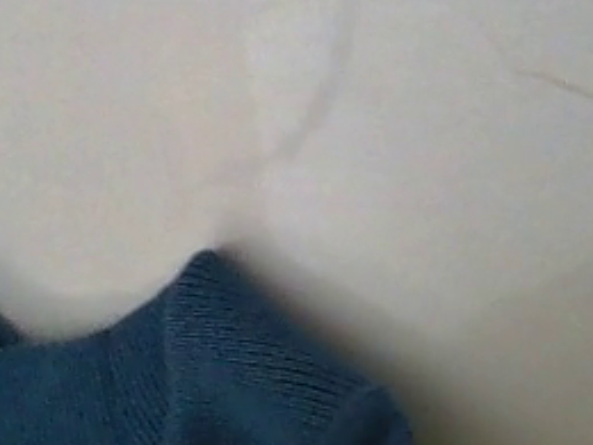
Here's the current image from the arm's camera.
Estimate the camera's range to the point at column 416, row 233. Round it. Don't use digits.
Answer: Nine centimetres
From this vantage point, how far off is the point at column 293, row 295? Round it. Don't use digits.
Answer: Ten centimetres
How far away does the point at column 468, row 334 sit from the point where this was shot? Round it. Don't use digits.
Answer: Nine centimetres
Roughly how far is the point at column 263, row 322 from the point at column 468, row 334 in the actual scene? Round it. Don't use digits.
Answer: Two centimetres
